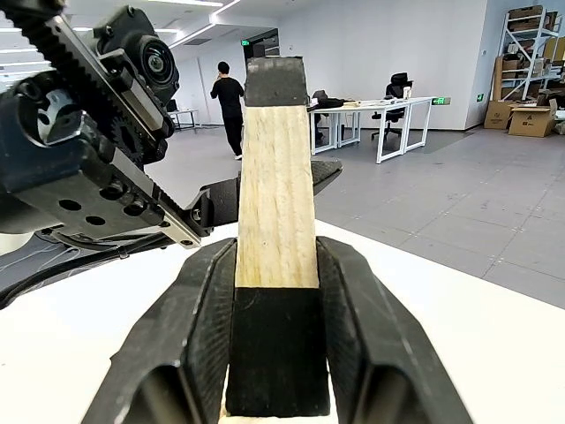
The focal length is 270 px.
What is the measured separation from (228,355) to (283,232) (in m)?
0.042

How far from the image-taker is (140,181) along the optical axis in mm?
104

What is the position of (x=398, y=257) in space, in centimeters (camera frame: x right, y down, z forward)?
(21.5, 5.0, 48.2)

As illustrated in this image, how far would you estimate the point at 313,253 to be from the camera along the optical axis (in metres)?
0.089

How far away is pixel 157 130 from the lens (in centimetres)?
14.9

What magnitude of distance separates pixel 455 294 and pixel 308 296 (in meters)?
0.394

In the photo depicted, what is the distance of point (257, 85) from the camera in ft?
0.423

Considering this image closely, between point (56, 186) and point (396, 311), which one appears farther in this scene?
point (56, 186)

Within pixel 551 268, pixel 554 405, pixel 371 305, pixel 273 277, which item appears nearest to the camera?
pixel 371 305

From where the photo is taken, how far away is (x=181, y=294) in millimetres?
66

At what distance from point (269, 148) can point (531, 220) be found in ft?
7.881

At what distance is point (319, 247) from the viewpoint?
0.089m

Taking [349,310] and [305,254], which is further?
[305,254]

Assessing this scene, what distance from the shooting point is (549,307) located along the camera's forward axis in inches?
13.47

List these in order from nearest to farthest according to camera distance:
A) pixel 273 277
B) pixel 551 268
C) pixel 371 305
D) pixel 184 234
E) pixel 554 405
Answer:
pixel 371 305
pixel 273 277
pixel 184 234
pixel 554 405
pixel 551 268

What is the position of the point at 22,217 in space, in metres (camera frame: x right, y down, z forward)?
(-0.107, -0.005, 0.111)

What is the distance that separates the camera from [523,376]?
0.898ft

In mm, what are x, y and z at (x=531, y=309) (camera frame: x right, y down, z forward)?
(325, 103, 344)

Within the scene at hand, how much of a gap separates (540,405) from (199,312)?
0.356 m

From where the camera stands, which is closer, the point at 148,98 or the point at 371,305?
the point at 371,305

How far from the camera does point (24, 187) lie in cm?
8.9

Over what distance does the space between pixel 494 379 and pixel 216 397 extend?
334mm
